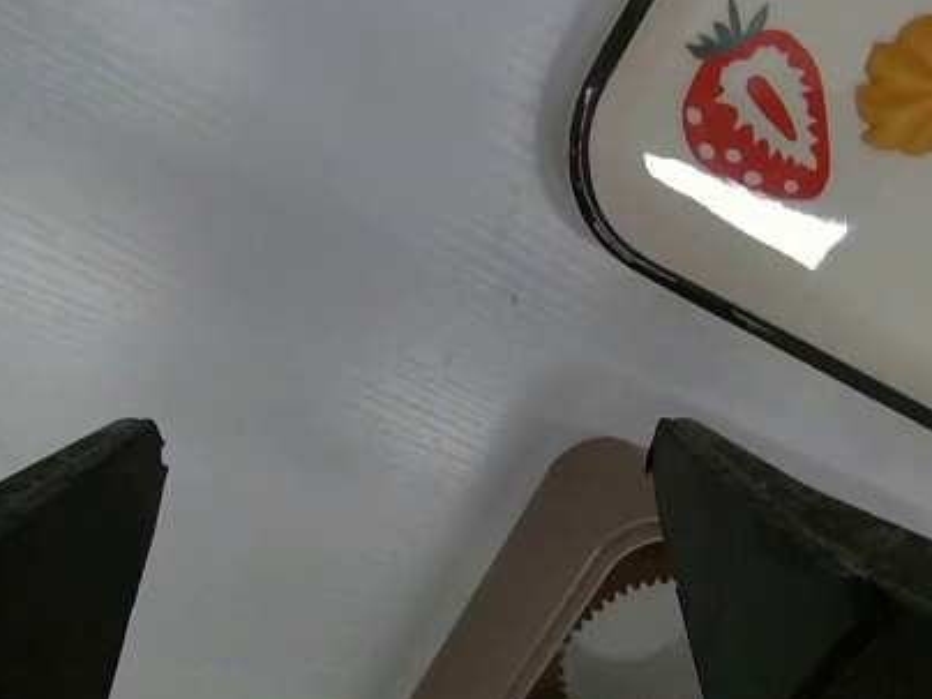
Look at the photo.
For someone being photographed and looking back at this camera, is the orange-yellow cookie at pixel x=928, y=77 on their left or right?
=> left
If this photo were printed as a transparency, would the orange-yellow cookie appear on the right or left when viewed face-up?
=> right
